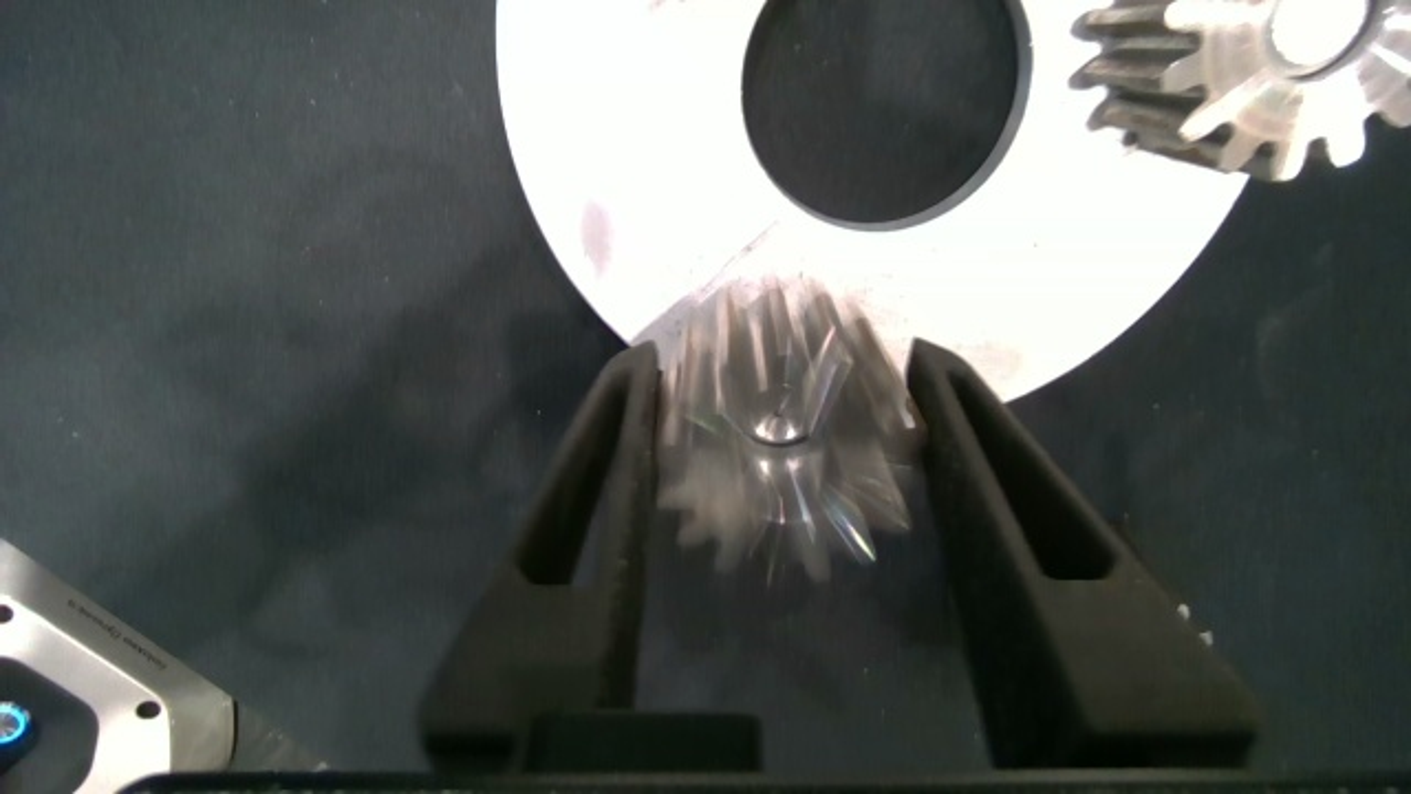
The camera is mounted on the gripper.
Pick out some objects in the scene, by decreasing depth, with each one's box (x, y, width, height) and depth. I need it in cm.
- silver metal plate: [0, 540, 236, 254], 27.6 cm
- white ring: [496, 0, 747, 399], 13.6 cm

